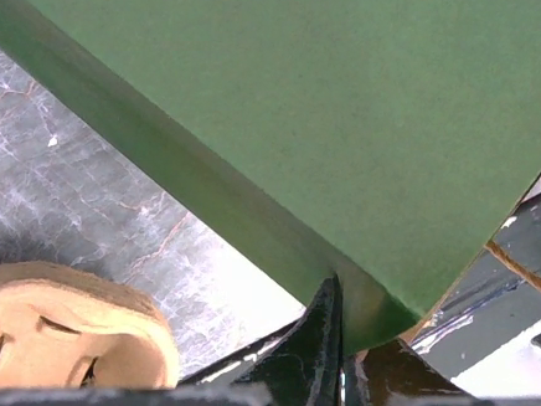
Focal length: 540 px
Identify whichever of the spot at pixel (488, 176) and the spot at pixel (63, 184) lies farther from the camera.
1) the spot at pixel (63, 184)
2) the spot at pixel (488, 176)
1)
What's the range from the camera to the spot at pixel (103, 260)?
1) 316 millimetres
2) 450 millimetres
1)
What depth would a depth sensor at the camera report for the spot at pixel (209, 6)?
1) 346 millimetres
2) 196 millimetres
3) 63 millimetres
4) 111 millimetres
4)
